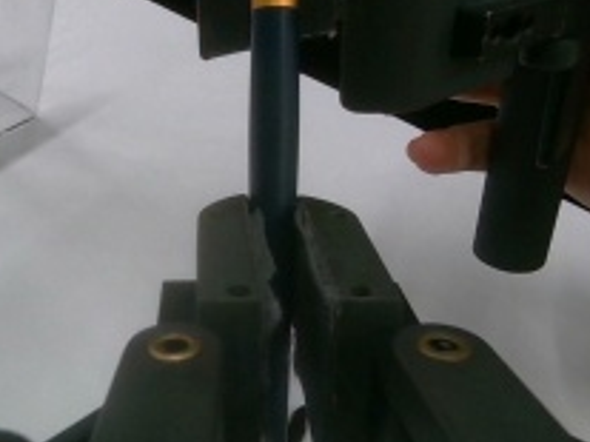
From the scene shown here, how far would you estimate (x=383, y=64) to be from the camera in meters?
0.100

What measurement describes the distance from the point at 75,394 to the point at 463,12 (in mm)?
165

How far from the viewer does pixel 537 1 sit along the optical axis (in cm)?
11.3

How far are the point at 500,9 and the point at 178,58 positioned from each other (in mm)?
350

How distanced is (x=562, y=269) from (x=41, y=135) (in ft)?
1.029

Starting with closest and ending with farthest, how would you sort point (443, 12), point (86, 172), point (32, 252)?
point (443, 12), point (32, 252), point (86, 172)

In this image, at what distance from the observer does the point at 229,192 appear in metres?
0.324

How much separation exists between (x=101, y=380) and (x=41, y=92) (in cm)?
19.3

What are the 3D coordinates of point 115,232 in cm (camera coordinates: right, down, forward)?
(-8.0, 0.5, 26.7)

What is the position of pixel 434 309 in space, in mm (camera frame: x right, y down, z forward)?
(67, 43, 315)

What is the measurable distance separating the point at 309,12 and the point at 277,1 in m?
0.063

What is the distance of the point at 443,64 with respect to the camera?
0.349ft

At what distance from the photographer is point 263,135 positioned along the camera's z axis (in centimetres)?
9.1

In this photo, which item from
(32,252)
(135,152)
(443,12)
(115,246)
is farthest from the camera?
(135,152)

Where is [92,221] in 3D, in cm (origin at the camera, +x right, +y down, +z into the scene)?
(-9.0, 0.0, 26.6)

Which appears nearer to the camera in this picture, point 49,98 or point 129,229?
point 129,229

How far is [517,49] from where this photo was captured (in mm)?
116

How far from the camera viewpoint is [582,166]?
0.236 metres

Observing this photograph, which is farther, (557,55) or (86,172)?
(86,172)

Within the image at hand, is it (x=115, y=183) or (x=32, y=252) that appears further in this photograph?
(x=115, y=183)

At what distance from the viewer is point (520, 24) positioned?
0.368ft

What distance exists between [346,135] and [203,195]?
150mm

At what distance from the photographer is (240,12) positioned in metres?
0.134
